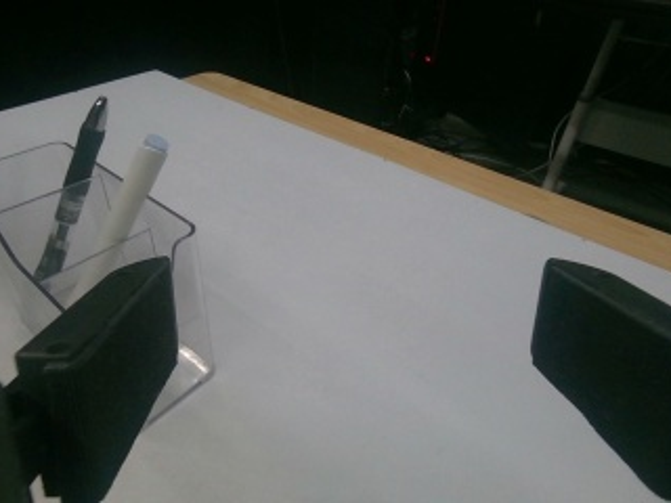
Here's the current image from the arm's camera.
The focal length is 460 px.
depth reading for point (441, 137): 223.6 cm
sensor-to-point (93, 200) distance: 24.0 cm
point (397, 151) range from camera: 54.4 cm
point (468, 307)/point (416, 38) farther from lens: point (416, 38)
